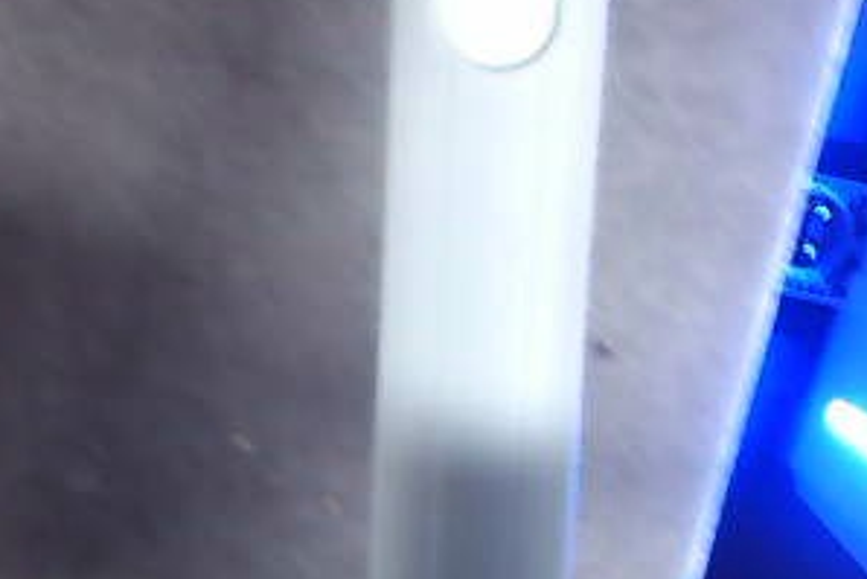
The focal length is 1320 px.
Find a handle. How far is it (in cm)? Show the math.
Location: (478, 330)
Opposite edges: (377, 439), (577, 448)
Span in the image = √((577 − 377)² + (448 − 439)²) = 200 px
Actual span ≈ 1.7 cm
Distance = focal length × actual span ÷ span in the image = 1320 × 1.7 ÷ 200 = 11.2 cm
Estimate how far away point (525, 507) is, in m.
0.111
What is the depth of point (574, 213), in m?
0.110
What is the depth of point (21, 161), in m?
0.186
